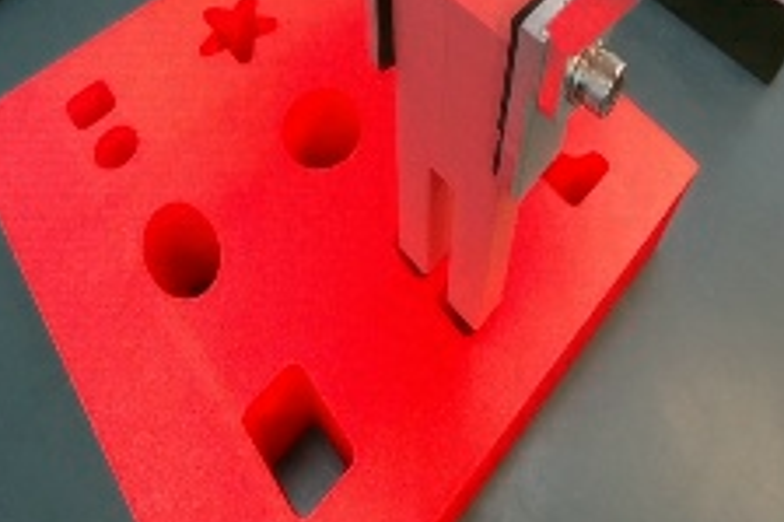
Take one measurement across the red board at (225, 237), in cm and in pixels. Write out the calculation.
Physical size ≈ 23.6 cm
Edge pixels: (23, 89), (506, 443)
Size in the image = √((506 − 23)² + (443 − 89)²) = 599 px
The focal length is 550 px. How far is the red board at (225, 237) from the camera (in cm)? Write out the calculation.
Distance = focal length × physical size / size in the image = 550 × 23.6 / 599 = 21.7 cm
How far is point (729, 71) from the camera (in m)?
0.329
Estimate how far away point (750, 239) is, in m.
0.276
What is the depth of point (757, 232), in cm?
27.9
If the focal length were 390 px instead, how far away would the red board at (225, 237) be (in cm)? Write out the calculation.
Distance = focal length × physical size / size in the image = 390 × 23.6 / 599 = 15.4 cm
